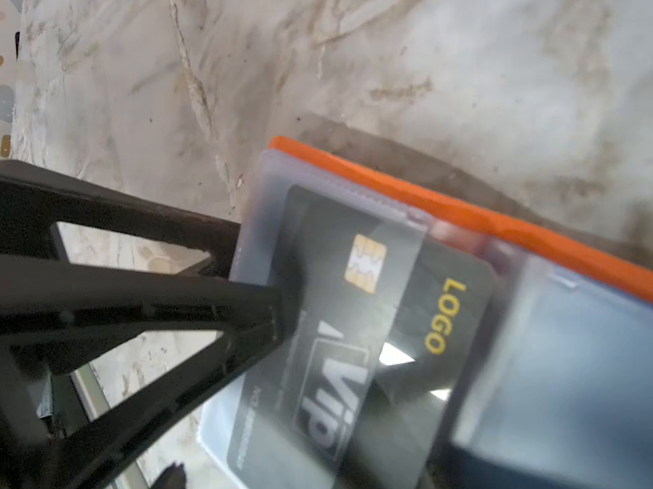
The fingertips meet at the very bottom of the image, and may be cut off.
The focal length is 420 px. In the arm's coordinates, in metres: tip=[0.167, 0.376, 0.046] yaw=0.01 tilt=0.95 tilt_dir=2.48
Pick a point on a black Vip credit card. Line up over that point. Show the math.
Black Vip credit card: pixel (360, 344)
Spot straight below the gripper: (343, 466)
Offset right in the image: about 0.007 m
Offset up in the image: about 0.029 m
Image right, in the arm's axes = (cos(yaw), sin(yaw)) = (cos(0.01), sin(0.01)) = (1.000, 0.010)
Image up, in the arm's axes = (-sin(yaw), cos(yaw)) = (-0.010, 1.000)
Move = offset right * image right + offset up * image up = 0.007 * (1.000, 0.010) + 0.029 * (-0.010, 1.000) = (0.007, 0.029) m
Goal = tip + move = (0.167, 0.376) + (0.007, 0.029) = (0.174, 0.405) m
Distance to move = sqrt(0.007^2 + 0.029^2) = 0.030 m
Lined up before moving (within 0.02 m)? 0.030 >= 0.02, so no
